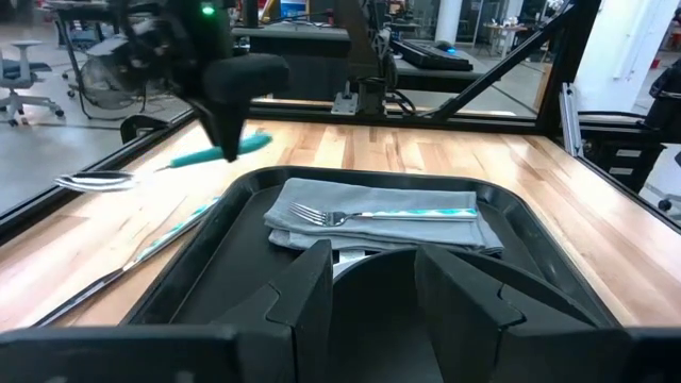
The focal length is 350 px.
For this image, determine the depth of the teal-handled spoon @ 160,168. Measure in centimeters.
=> Roughly 51.6 cm from the viewpoint.
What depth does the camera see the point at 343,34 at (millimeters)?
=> Looks like 1009 mm.
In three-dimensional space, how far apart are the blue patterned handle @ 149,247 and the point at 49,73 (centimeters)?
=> Looks like 433.8 cm.
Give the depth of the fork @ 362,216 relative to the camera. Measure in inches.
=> I'd say 15.2 in.
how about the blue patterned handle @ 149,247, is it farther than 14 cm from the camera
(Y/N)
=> Y
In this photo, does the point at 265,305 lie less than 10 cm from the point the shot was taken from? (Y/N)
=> Y
